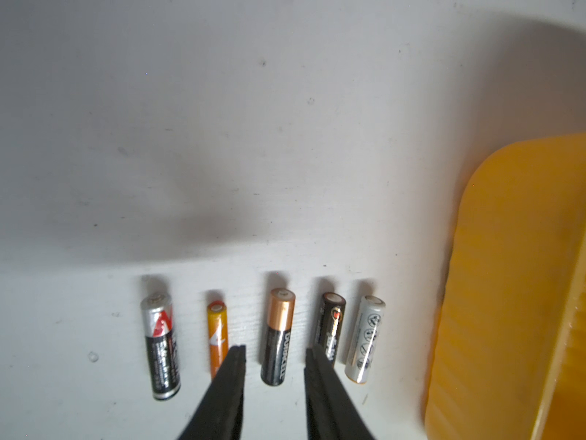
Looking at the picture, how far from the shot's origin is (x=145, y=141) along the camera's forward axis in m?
0.105

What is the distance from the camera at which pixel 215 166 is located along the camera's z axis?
11.6 cm

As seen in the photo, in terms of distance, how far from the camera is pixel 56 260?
4.06 inches

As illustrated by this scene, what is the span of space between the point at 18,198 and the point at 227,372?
109 mm

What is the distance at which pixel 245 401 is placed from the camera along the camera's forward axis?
0.147 meters

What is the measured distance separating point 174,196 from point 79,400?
0.352 feet

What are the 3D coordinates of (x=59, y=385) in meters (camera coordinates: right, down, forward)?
(-0.113, 0.075, 0.113)

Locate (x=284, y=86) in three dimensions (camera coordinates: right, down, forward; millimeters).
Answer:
(-4, -61, 119)

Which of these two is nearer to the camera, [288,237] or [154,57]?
[154,57]

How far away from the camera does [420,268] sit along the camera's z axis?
0.167m

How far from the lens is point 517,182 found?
0.425ft

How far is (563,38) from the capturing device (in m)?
0.166

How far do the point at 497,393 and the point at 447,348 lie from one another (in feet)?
0.116

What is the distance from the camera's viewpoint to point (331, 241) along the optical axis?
143 millimetres

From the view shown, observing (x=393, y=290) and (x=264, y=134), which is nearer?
(x=264, y=134)

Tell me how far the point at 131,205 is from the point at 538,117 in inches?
9.89

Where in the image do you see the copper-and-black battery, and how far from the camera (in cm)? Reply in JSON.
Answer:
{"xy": [279, 332], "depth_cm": 13.0}
